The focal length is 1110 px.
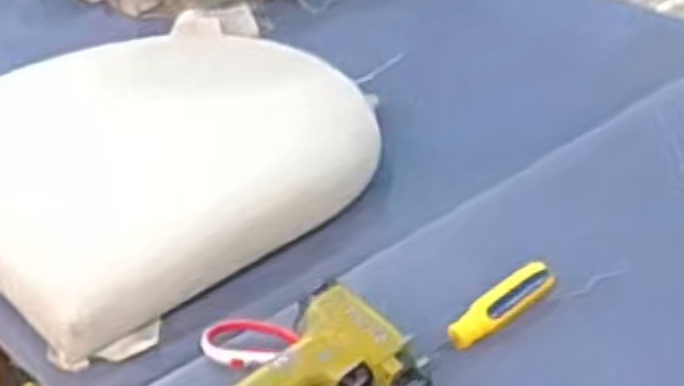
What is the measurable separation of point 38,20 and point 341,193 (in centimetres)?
69.0

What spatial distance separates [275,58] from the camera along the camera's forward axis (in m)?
1.226

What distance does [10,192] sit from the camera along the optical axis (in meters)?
1.031

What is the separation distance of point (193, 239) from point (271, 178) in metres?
0.104

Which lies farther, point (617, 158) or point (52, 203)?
point (617, 158)

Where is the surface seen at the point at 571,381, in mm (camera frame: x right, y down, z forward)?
(184, 150, 884)

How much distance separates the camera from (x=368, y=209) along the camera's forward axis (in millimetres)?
1101

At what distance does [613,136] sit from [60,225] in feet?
1.918

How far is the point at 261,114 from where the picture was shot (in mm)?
1120

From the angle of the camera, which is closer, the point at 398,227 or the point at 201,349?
the point at 201,349

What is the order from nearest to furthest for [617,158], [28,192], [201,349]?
[201,349] → [28,192] → [617,158]

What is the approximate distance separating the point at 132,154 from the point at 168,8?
0.563 m

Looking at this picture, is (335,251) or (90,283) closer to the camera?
(90,283)

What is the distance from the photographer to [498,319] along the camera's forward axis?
0.935 meters

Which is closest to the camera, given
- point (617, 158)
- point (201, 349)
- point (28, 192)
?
point (201, 349)

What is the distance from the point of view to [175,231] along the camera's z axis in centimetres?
98.5

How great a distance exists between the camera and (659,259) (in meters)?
0.984

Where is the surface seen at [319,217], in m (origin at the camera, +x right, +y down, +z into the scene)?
(-0.021, 0.023, 1.035)

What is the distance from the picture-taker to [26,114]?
110.7 cm

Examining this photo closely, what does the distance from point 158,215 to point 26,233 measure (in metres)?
0.115

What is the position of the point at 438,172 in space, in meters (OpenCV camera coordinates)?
(0.101, -0.022, 1.170)

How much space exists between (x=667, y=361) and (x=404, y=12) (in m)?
0.862

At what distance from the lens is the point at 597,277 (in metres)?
0.965
